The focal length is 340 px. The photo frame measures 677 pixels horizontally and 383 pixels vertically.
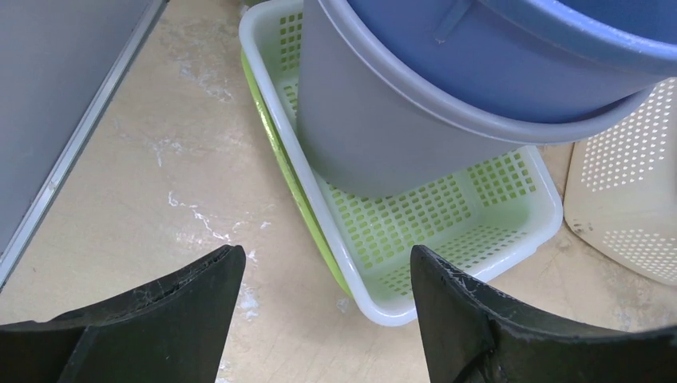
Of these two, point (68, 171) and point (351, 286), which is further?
point (68, 171)

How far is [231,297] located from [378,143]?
6.13 inches

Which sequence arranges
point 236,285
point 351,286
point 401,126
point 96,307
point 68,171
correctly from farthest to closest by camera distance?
1. point 68,171
2. point 351,286
3. point 401,126
4. point 236,285
5. point 96,307

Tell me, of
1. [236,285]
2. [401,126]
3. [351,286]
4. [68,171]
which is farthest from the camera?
[68,171]

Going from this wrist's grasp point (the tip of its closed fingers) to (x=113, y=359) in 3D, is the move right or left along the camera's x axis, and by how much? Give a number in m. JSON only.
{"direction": "left", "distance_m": 0.036}

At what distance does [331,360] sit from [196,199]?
244mm

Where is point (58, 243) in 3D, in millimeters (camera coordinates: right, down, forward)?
(-299, 51, 357)

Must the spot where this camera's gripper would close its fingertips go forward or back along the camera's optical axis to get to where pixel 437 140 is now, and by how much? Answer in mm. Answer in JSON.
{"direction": "forward", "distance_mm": 61}

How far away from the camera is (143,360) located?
0.242 feet

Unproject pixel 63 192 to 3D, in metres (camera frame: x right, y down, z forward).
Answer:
(-0.303, -0.003, 0.368)

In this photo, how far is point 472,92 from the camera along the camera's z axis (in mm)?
156

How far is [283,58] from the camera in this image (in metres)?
0.422

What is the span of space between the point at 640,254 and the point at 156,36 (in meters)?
0.693

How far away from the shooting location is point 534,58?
12.9 centimetres

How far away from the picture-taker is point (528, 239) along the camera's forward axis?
1.207 feet

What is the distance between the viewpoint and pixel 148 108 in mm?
405

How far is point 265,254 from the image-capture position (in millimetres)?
404

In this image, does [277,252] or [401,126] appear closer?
[401,126]

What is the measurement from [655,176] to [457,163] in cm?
31.9

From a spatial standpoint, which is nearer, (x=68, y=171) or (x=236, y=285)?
(x=236, y=285)

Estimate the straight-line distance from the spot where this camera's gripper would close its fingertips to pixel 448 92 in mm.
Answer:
91

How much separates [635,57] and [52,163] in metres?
0.514

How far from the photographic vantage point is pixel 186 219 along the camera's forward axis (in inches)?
15.39

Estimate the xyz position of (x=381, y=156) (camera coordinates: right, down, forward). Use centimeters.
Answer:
(3.0, -3.0, 27.1)

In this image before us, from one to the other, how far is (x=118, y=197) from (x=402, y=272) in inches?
13.07

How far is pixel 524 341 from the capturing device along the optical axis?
0.057 m

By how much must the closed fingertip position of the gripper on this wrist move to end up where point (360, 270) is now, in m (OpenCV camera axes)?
(0.028, 0.067, 0.268)
